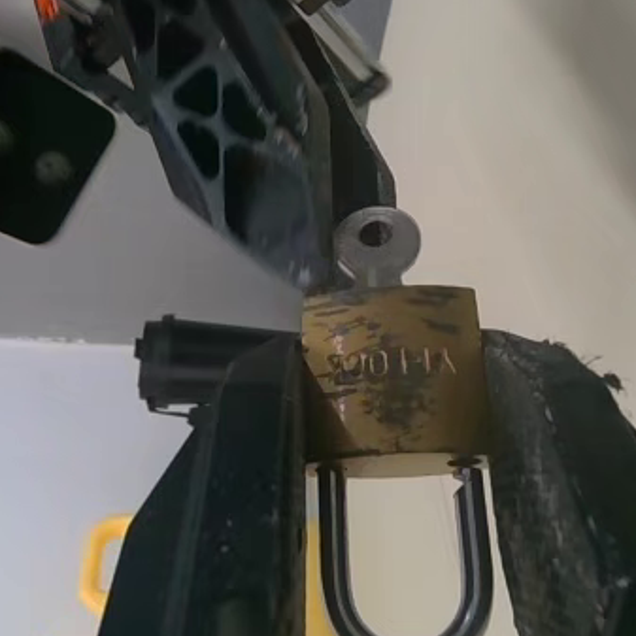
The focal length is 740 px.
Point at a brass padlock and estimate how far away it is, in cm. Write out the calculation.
Location: (393, 351)
Opposite edges: (391, 288), (400, 474)
Size in pixels = sqrt((400 - 391)^2 + (474 - 288)^2) = 186 px
True size: about 2.4 cm
Distance from the camera = focal length * true size / size in pixels = 740 * 2.4 / 186 = 9.5 cm
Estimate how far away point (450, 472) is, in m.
0.099
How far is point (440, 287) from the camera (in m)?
0.093
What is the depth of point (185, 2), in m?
0.114
